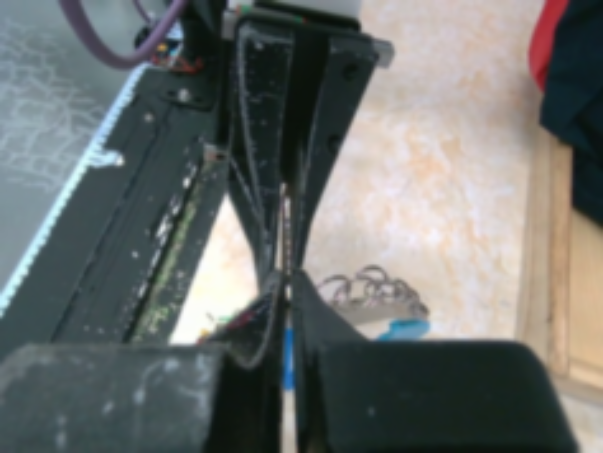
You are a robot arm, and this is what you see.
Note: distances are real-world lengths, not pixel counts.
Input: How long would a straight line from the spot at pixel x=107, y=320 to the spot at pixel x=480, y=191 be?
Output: about 41.7 centimeters
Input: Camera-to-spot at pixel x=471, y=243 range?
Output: about 39.5 centimeters
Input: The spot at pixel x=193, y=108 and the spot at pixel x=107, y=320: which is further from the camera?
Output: the spot at pixel x=193, y=108
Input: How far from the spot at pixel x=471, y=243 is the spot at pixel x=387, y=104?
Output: about 20.2 centimeters
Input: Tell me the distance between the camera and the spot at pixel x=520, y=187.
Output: about 42.7 centimeters
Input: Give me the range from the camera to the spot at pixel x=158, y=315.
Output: about 36.1 centimeters
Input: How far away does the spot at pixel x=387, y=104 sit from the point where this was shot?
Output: about 46.9 centimeters
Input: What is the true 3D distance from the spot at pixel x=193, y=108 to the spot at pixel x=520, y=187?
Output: about 39.9 centimeters
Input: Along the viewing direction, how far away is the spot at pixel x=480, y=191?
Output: about 42.2 centimeters
